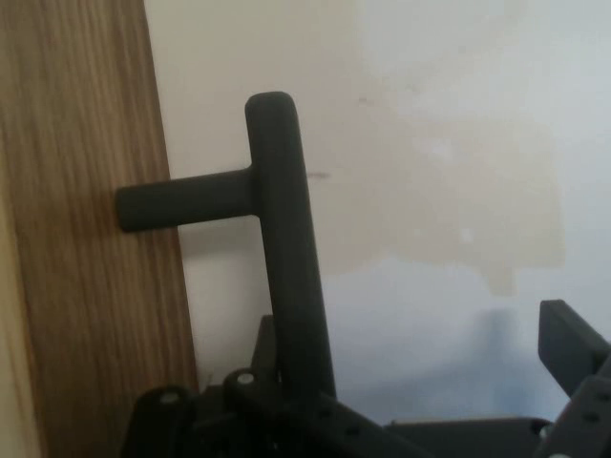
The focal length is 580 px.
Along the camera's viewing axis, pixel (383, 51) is 22.6 cm out.
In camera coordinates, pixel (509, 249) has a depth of 22.2 cm.
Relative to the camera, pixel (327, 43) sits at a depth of 22.8 cm.
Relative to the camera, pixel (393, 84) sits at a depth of 22.6 cm.
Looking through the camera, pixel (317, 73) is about 22.9 cm away.
